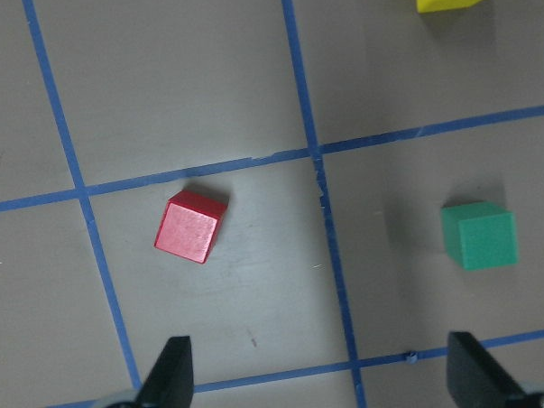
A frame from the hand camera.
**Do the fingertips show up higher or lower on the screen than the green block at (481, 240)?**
lower

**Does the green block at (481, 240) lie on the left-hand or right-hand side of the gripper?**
right

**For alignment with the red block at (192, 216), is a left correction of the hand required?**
yep

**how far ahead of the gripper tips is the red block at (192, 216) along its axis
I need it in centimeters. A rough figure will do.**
22cm

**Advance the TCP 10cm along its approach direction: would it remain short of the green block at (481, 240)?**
yep

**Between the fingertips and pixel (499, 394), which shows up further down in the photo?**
pixel (499, 394)

